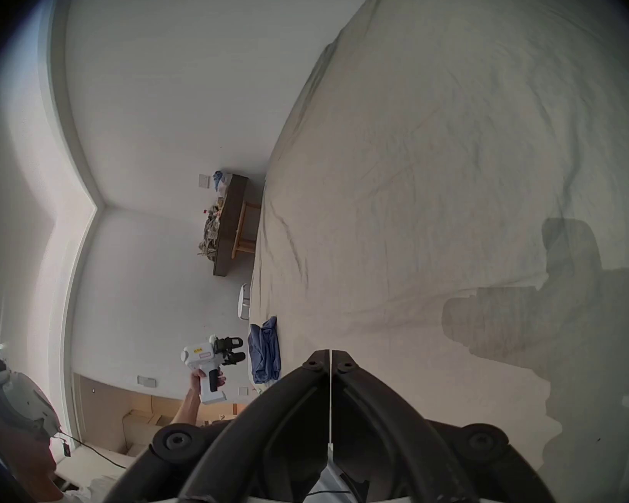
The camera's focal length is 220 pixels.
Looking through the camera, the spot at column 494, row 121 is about 15 cm away.
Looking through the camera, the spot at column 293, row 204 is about 71 cm away.
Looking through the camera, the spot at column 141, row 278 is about 195 cm away.
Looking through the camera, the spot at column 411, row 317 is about 22 cm away.
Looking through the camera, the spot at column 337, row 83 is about 58 cm away.
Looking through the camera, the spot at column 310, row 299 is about 46 cm away.
